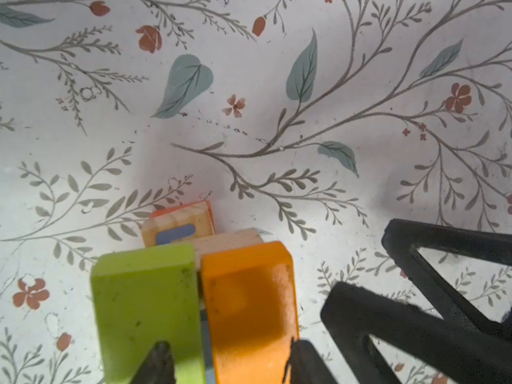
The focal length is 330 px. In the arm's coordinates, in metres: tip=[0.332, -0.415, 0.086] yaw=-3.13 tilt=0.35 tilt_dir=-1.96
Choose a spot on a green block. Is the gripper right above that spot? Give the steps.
Green block: pixel (142, 281)
Spot straight below the gripper: (228, 341)
Gap right in the image ≈ -0.025 m
Gap up in the image ≈ 0.021 m
Image right, in the arm's axes = (cos(yaw), sin(yaw)) = (cos(-3.13), sin(-3.13)) = (-1.000, -0.012)
Image up, in the arm's axes = (-sin(yaw), cos(yaw)) = (0.012, -1.000)
Move = gap right × image right + gap up × image up = -0.025 × (-1.000, -0.012) + 0.021 × (0.012, -1.000) = (0.025, -0.021) m
New position = tip + move = (0.332, -0.415) + (0.025, -0.021) = (0.357, -0.436) m
Length of the move = √(0.025² + (-0.021)²) = 0.033 m
Lined up (within 0.02 m)? 0.033 ≥ 0.02, so no
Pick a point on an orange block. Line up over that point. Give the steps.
Orange block: pixel (248, 275)
Spot straight below the gripper: (228, 341)
Gap right in the image ≈ 0.005 m
Gap up in the image ≈ 0.020 m
Image right, in the arm's axes = (cos(yaw), sin(yaw)) = (cos(-3.13), sin(-3.13)) = (-1.000, -0.012)
Image up, in the arm's axes = (-sin(yaw), cos(yaw)) = (0.012, -1.000)
Move = gap right × image right + gap up × image up = 0.005 × (-1.000, -0.012) + 0.020 × (0.012, -1.000) = (-0.005, -0.020) m
New position = tip + move = (0.332, -0.415) + (-0.005, -0.020) = (0.327, -0.435) m
Length of the move = √((-0.005)² + (-0.020)²) = 0.021 m
Already lined up (within 0.02 m)? 0.021 ≥ 0.02, so no
